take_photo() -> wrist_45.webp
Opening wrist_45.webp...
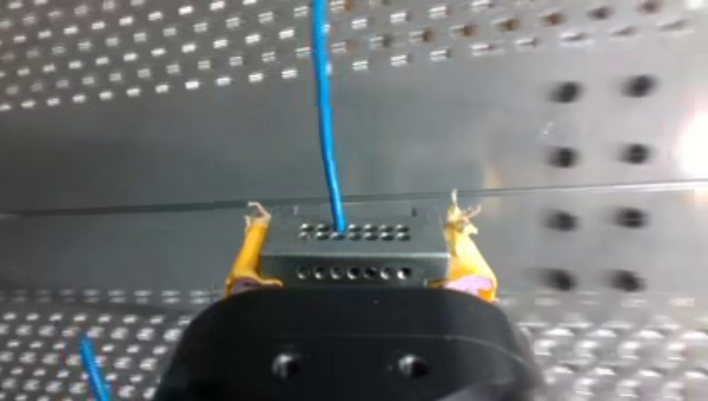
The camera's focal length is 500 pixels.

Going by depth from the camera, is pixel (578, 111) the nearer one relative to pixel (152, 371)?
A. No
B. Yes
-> B. Yes
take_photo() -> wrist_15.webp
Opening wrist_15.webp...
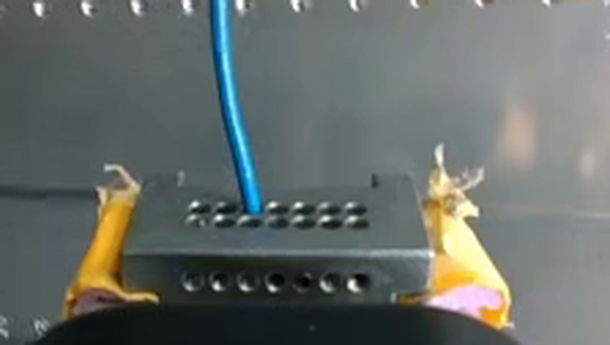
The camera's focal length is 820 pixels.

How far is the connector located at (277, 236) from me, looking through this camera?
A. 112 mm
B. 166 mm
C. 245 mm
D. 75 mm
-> A. 112 mm
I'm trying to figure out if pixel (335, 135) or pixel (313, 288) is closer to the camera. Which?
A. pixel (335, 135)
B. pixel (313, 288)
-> B. pixel (313, 288)
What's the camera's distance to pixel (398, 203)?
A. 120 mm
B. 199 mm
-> A. 120 mm
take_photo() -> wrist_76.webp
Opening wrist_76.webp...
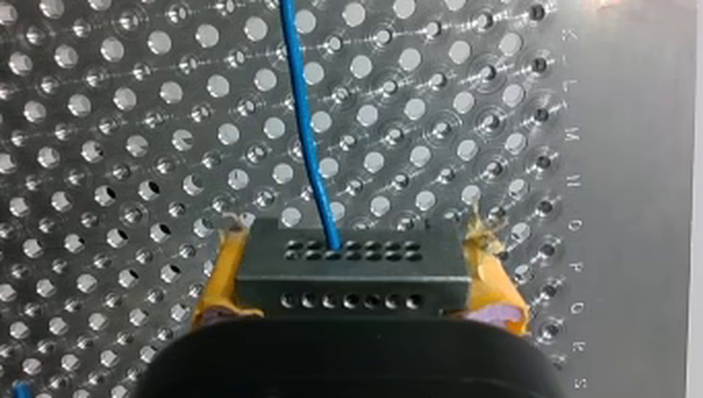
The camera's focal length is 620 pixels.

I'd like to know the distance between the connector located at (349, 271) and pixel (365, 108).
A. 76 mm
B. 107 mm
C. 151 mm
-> C. 151 mm
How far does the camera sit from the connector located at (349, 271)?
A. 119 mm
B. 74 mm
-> A. 119 mm
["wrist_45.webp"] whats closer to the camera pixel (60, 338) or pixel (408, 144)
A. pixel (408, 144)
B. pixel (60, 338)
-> A. pixel (408, 144)
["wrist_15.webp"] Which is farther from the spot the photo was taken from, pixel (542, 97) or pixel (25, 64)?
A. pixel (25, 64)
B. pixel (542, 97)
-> A. pixel (25, 64)
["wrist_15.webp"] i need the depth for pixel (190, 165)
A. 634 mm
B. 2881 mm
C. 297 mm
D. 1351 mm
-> C. 297 mm
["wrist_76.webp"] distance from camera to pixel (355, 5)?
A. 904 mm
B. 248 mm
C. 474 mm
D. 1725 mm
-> B. 248 mm
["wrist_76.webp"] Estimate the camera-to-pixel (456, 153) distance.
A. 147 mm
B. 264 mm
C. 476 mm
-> B. 264 mm
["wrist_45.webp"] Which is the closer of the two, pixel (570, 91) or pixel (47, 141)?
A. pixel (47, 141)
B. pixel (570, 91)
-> B. pixel (570, 91)
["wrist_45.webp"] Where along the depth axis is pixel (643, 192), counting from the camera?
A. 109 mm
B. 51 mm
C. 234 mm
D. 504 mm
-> C. 234 mm
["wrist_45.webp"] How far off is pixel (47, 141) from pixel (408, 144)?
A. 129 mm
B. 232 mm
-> B. 232 mm
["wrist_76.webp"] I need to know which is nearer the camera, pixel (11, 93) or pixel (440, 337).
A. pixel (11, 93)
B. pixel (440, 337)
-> B. pixel (440, 337)
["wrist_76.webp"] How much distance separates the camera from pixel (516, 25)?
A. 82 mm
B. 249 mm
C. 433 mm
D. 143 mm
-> B. 249 mm
